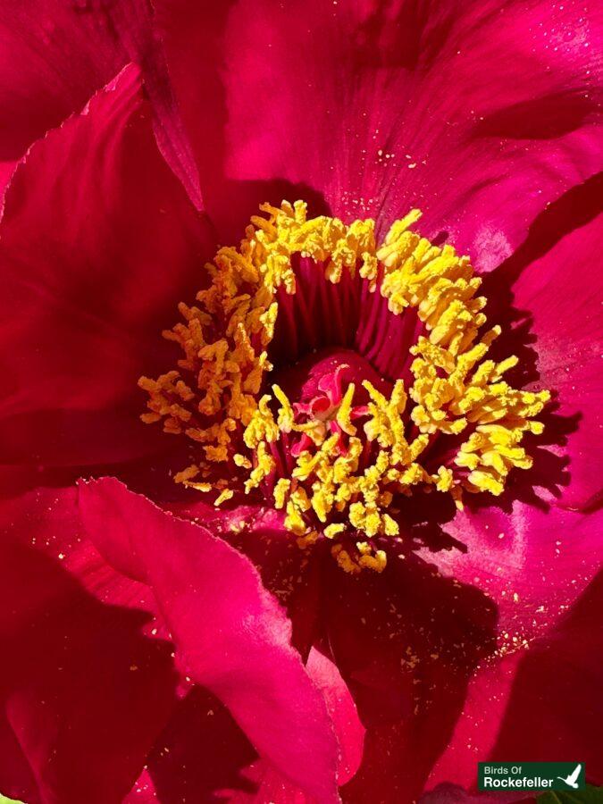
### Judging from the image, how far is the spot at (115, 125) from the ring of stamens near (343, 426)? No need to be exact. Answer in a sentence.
The straight-line distance between the spot at (115, 125) and the ring of stamens near (343, 426) is 2 inches.

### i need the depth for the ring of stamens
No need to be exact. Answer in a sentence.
The ring of stamens sits 9 inches from the camera.

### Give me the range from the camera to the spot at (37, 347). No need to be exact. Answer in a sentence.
In camera coordinates, the spot at (37, 347) has a depth of 9 inches.

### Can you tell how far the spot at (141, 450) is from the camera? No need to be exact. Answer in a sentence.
The distance from the camera to the spot at (141, 450) is 9 inches.

